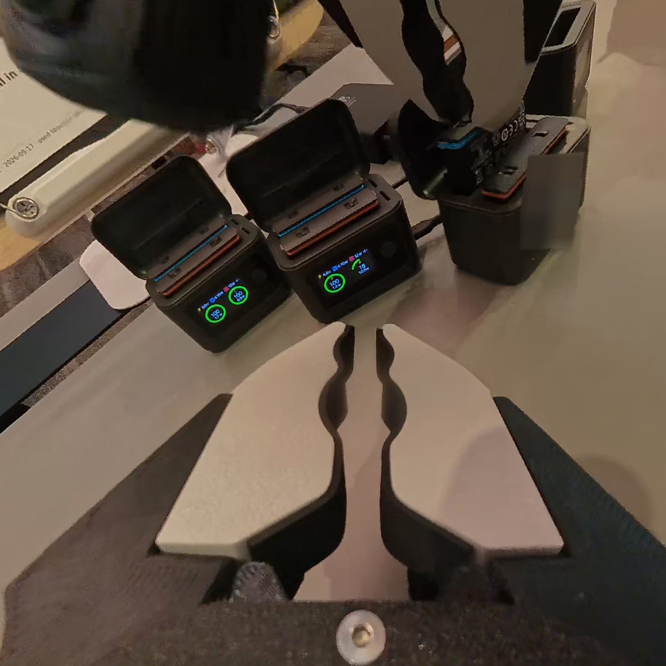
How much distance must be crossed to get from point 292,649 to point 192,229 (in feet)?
0.91

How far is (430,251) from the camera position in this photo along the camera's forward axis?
25.6 cm

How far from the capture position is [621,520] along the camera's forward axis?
0.201 feet

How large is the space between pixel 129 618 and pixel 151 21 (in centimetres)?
7.8

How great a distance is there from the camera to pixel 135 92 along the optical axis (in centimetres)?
6.3

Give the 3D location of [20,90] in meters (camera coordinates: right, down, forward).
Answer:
(-0.173, -0.134, 0.255)

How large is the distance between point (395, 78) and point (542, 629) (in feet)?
0.62

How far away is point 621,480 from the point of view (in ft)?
0.46

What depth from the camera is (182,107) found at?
2.56 inches

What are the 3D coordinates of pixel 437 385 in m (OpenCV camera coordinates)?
(0.026, 0.013, 0.096)

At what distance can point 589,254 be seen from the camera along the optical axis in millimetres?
206

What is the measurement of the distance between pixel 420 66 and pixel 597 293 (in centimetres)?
13.0

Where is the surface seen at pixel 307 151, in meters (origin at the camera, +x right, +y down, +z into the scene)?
(-0.013, -0.102, 0.241)

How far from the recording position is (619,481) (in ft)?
0.46

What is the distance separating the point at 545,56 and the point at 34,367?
43.8cm

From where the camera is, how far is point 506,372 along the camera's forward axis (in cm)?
18.5

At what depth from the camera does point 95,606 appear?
0.06 meters
